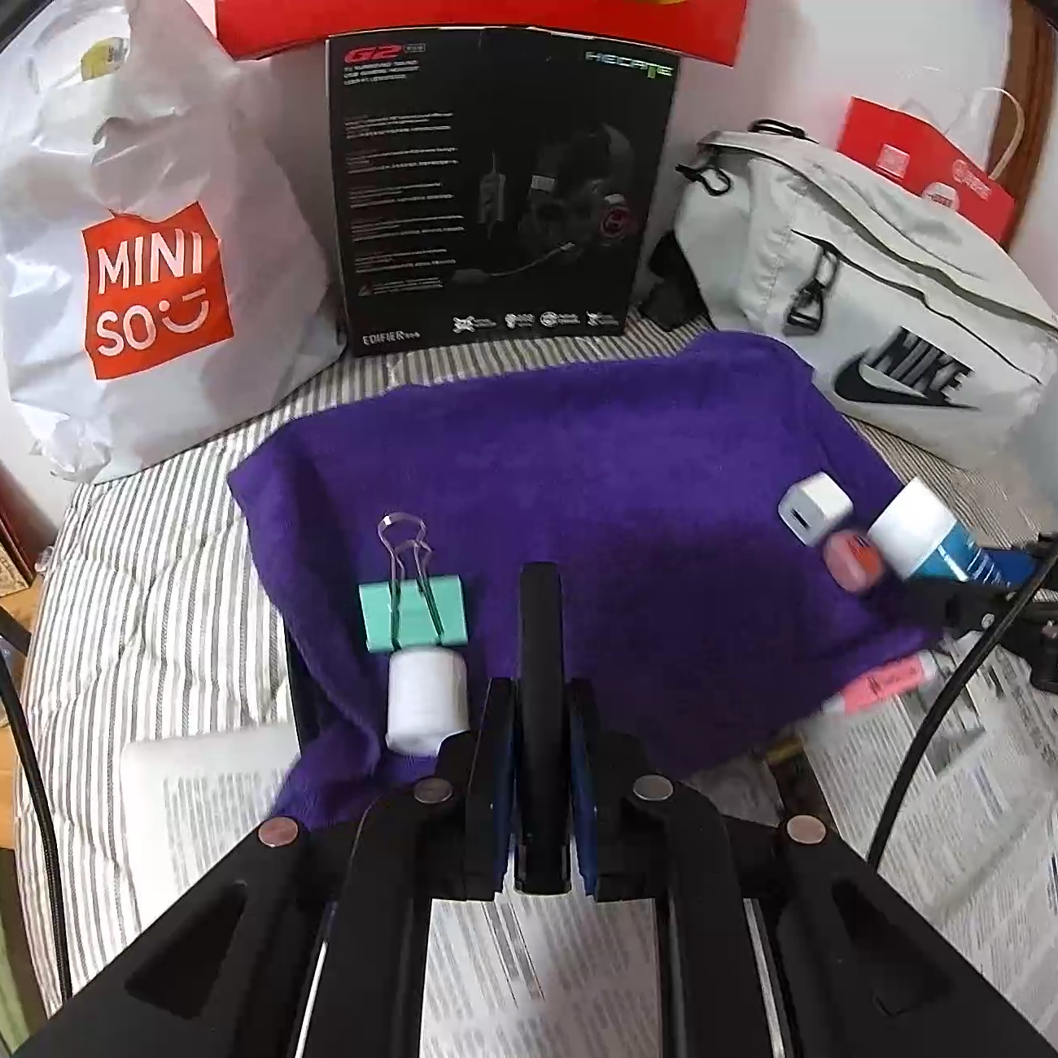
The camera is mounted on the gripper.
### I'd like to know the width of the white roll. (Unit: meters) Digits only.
0.027

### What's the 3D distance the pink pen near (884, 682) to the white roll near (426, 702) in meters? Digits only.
0.208

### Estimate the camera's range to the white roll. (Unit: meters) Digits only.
0.160

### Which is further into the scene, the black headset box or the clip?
black headset box

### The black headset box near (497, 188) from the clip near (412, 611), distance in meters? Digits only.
0.255

